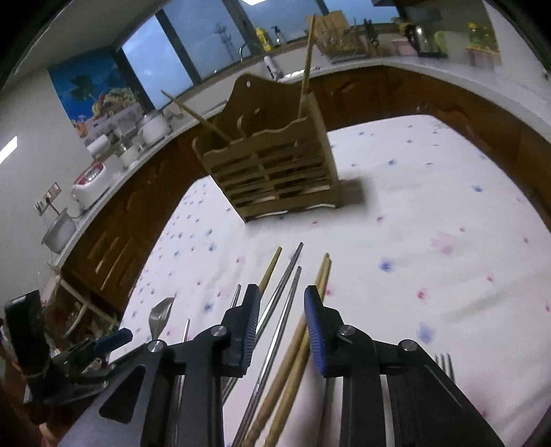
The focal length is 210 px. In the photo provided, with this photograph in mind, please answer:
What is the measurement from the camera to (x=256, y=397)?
0.458 ft

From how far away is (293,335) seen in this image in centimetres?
16.9

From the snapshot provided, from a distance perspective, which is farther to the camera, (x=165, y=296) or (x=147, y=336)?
(x=165, y=296)

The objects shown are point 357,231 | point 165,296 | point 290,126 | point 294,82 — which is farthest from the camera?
point 294,82

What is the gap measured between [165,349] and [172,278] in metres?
0.26

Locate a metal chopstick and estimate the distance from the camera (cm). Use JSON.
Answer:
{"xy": [281, 327], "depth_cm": 17.9}

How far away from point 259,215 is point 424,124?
375 mm

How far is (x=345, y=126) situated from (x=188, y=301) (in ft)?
3.86

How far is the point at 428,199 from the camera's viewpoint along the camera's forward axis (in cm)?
20.1

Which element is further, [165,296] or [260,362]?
[165,296]

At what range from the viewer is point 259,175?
0.795ft

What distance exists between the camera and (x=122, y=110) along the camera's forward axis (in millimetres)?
1366

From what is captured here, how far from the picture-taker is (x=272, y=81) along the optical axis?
0.669 ft

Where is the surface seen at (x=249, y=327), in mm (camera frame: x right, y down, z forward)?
(-13, 39, 85)

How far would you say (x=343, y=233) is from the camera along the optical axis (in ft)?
0.73

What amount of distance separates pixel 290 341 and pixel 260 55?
1766 millimetres

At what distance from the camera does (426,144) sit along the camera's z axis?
26.5 centimetres

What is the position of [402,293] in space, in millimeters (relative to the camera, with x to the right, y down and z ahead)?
(104, 47, 153)

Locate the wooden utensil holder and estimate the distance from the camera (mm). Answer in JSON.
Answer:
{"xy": [272, 175], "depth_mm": 242}
